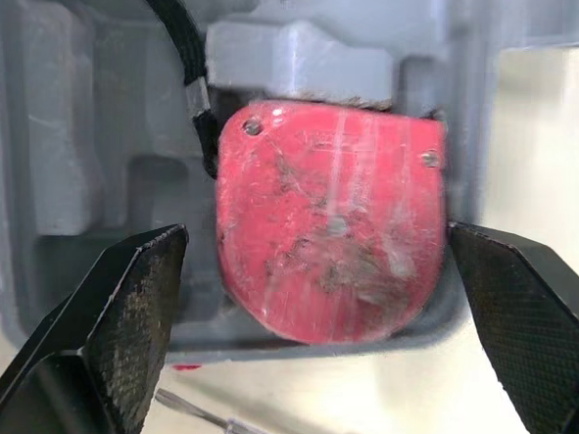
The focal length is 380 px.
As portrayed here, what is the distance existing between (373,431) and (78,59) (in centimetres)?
14.9

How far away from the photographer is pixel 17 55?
85 mm

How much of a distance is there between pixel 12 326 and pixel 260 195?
0.220 ft

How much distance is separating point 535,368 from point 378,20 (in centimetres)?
9.2

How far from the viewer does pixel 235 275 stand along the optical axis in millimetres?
87

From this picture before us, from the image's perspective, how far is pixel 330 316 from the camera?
0.09 metres

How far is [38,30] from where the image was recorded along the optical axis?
0.09 meters

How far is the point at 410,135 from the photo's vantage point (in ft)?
0.31

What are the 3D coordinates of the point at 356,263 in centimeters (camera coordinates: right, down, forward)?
(1.5, 1.1, 9.1)

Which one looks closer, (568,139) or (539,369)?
(539,369)

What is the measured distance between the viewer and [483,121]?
4.25 inches

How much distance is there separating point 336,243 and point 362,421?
0.08 m

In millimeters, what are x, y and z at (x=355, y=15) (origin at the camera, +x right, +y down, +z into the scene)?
(18, -56, 106)

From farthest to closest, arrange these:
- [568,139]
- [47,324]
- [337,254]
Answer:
1. [568,139]
2. [337,254]
3. [47,324]

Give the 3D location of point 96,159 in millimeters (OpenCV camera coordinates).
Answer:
(-50, -15, 99)

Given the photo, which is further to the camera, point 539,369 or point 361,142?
point 361,142

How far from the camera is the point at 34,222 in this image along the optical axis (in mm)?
93

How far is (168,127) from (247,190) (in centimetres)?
3.4

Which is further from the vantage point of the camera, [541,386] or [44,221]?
[44,221]

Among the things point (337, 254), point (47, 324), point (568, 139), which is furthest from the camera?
point (568, 139)

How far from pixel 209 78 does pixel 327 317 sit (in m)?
0.07

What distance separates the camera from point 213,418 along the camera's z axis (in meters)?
0.13

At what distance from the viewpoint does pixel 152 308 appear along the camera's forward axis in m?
0.08
